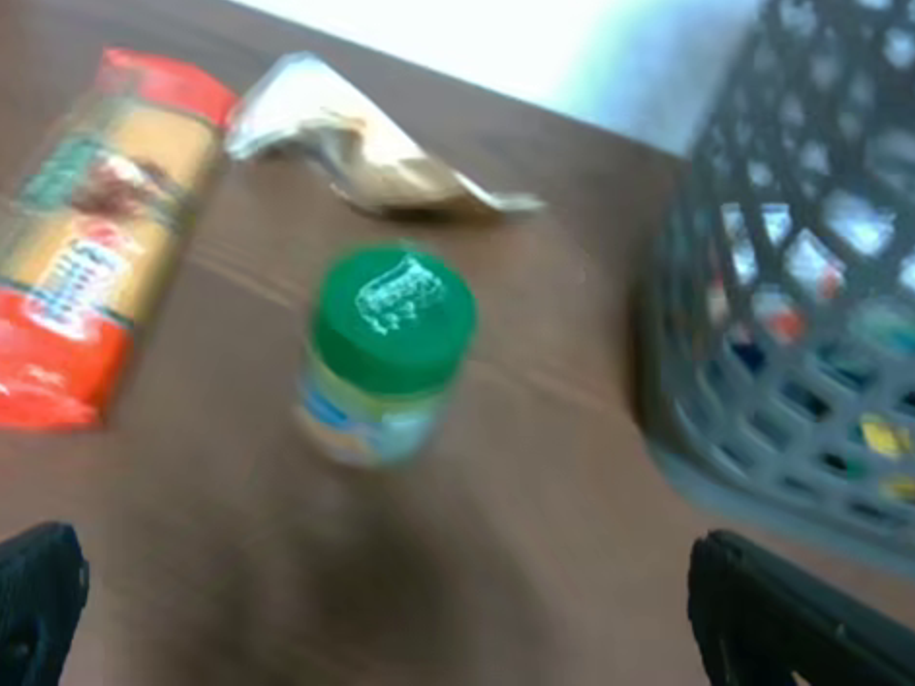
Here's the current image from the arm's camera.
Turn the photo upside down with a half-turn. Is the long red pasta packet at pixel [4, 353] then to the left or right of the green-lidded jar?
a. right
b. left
a
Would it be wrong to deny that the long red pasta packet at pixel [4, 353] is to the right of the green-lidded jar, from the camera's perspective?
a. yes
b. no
b
